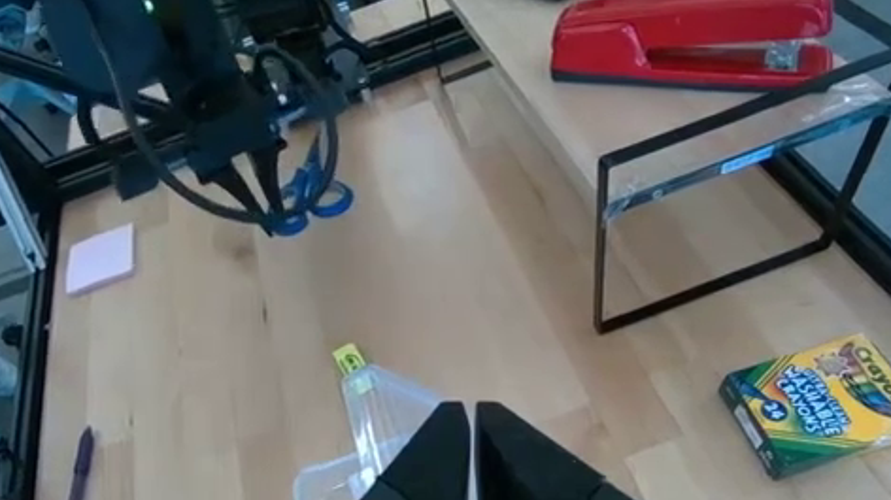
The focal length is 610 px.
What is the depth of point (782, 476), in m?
0.409
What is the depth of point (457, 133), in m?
0.677
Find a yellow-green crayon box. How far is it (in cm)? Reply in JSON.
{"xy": [822, 404], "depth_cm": 40.4}
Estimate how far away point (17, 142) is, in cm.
69.9
